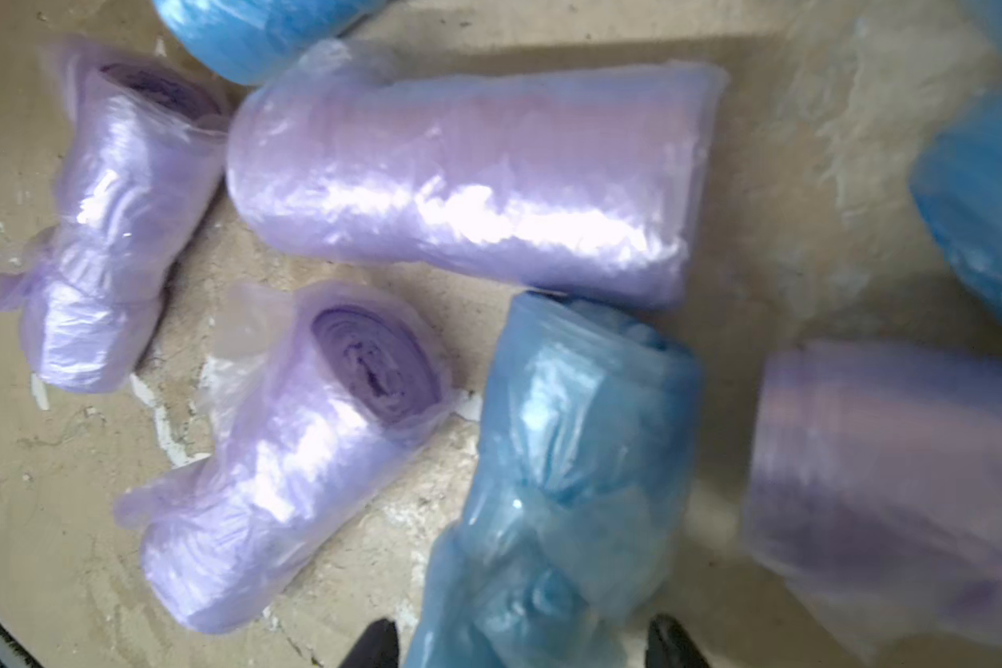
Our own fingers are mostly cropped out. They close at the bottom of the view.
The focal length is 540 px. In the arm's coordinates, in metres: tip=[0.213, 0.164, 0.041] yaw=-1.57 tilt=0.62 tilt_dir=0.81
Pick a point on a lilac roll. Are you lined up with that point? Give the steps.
Lilac roll: at (332, 399)
Where the gripper would land if it went straight down: (522, 649)
Error right in the image: about -0.044 m
Error up in the image: about 0.039 m
Image right, in the arm's axes = (cos(yaw), sin(yaw)) = (cos(-1.57), sin(-1.57)) = (0.001, -1.000)
Image up, in the arm's axes = (-sin(yaw), cos(yaw)) = (1.000, 0.001)
Move = error right * image right + error up * image up = -0.044 * (0.001, -1.000) + 0.039 * (1.000, 0.001) = (0.039, 0.044) m
Goal = tip + move = (0.213, 0.164) + (0.039, 0.044) = (0.252, 0.208) m
Distance to move = sqrt(0.039^2 + 0.044^2) = 0.059 m
Lined up (within 0.02 m)? 0.059 >= 0.02, so no
